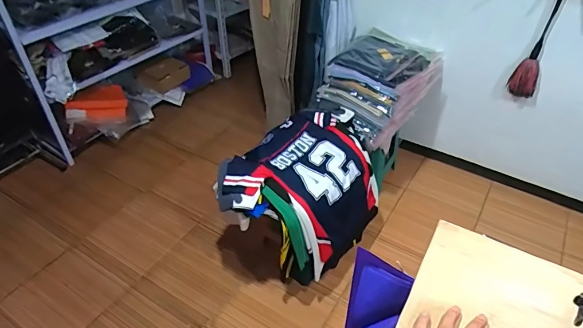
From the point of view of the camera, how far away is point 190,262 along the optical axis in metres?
1.82

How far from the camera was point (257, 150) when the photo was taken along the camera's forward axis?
163.9 centimetres

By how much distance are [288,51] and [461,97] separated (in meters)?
0.90

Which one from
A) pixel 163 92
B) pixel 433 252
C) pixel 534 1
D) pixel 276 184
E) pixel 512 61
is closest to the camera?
pixel 433 252

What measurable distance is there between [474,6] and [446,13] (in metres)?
0.12

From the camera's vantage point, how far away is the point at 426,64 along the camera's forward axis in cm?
173.7

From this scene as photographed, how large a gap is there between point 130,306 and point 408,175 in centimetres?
152.1

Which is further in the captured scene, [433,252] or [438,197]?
[438,197]

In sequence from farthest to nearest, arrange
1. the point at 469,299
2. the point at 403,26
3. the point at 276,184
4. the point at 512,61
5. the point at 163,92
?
the point at 163,92, the point at 403,26, the point at 512,61, the point at 276,184, the point at 469,299

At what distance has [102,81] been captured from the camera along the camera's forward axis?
223.8cm

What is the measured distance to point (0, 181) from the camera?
200.8cm

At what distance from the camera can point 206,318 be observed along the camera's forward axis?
1.61 m

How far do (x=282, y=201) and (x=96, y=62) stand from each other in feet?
4.58

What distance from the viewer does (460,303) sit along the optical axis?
1.843ft

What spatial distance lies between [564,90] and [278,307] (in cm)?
157.0

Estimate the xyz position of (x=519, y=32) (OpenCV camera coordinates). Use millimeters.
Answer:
(983, -565, 1730)

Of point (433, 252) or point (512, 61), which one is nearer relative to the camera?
point (433, 252)

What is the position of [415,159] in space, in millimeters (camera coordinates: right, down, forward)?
(713, -26, 2313)

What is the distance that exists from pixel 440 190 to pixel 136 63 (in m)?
1.88

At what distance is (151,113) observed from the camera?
8.355ft

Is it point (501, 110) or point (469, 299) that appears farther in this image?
point (501, 110)

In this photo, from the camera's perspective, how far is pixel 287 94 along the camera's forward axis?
7.100ft

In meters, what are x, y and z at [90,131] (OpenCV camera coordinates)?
(-1.093, -0.174, 2.221)
